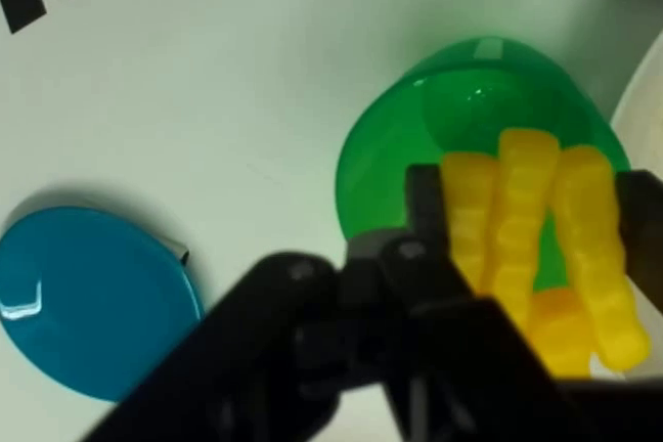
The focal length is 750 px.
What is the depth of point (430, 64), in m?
0.194
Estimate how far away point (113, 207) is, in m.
0.312
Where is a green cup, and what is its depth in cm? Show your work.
Position in the image: (483, 87)
Opposite edges: (340, 156), (583, 96)
Apparent size = sqrt((583 - 340)^2 + (156 - 96)^2) = 250 px
Physical size ≈ 6.5 cm
Depth = focal length * physical size / apparent size = 750 * 6.5 / 250 = 19.5 cm
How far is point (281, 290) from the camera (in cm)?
11.3
